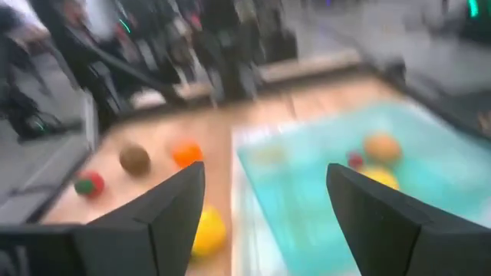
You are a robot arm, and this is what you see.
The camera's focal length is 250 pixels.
**Question:** How far would the fingers have to move in a straight line to touch the yellow lemon at pixel 212,231? Measure in cm. Format: JSON
**Answer:** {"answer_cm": 21.5}

